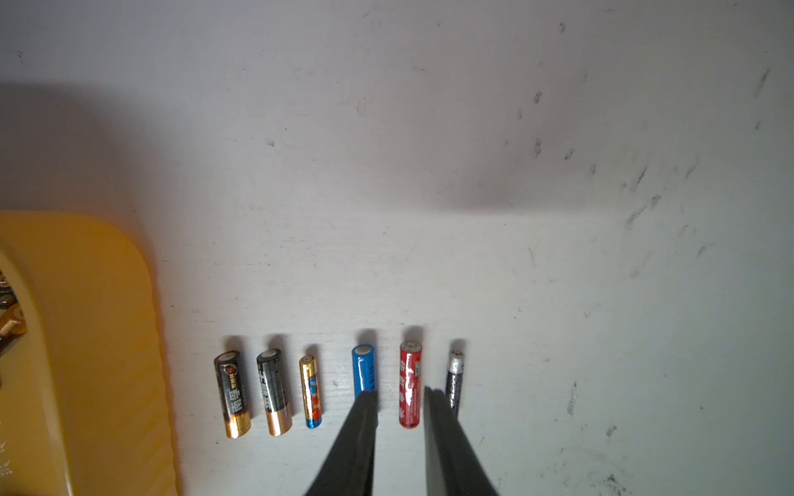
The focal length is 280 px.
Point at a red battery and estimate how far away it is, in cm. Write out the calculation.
Location: (410, 369)
Opposite edges: (409, 428), (410, 340)
Span in pixels = sqrt((410 - 409)^2 + (428 - 340)^2) = 88 px
True span ≈ 5.0 cm
Distance = focal length * true span / span in pixels = 280 * 5.0 / 88 = 15.9 cm
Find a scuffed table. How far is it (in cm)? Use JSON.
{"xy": [516, 214], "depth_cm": 15.9}
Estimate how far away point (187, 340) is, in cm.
17.7
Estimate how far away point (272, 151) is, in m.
0.158
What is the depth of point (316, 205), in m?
0.162
